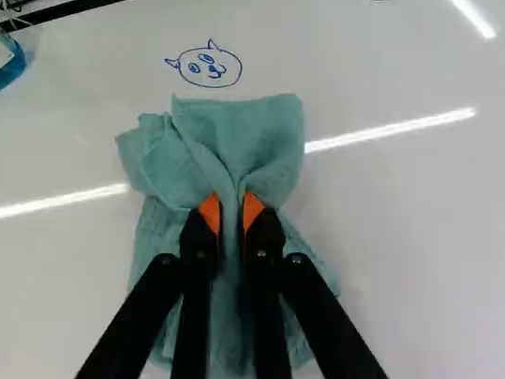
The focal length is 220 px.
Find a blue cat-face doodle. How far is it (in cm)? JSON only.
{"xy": [209, 68], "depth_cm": 28.4}
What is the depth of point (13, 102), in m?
0.294
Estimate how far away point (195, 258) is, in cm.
12.2
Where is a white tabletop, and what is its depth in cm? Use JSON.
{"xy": [418, 211], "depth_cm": 19.7}
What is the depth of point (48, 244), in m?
0.217
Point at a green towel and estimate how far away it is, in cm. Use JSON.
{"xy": [236, 132], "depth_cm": 17.7}
